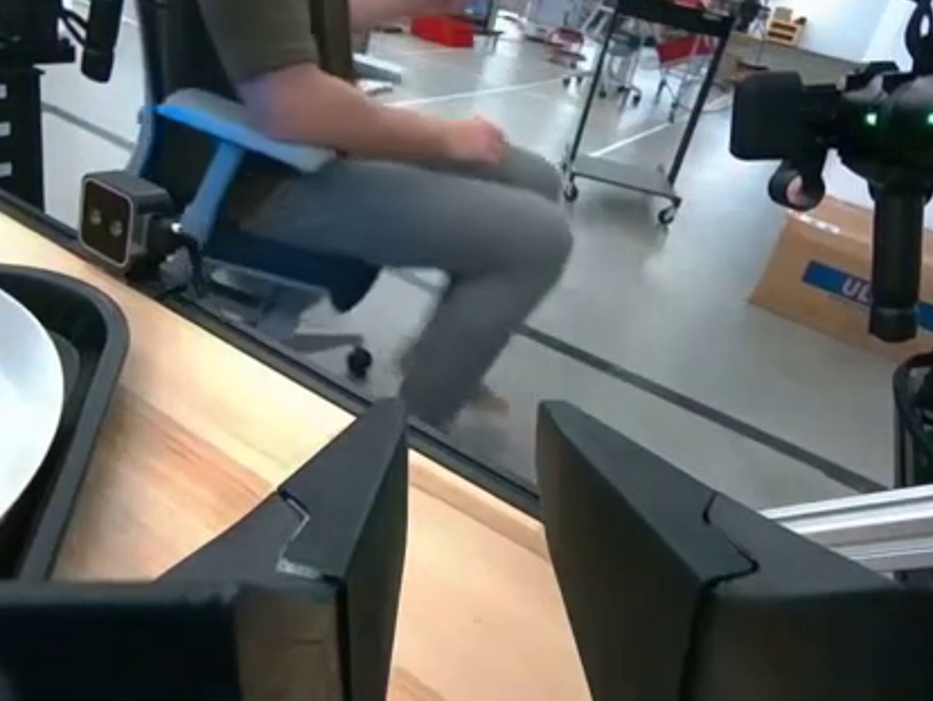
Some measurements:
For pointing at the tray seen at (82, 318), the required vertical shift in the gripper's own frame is down.
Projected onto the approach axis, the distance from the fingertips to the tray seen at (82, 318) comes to 232 mm.
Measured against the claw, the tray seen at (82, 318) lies left.
